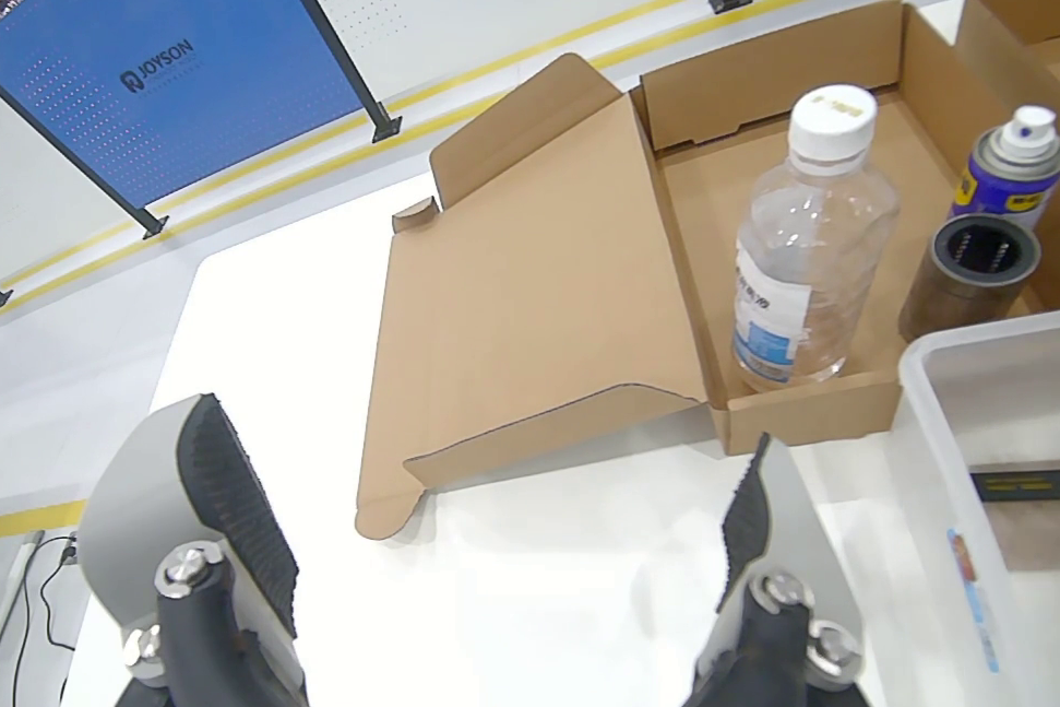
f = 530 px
Give me the width of the spray can near <1017, 162>, please. Answer: about 4.4 cm
Depth to the cardboard box near <561, 306>, please. Answer: about 37.9 cm
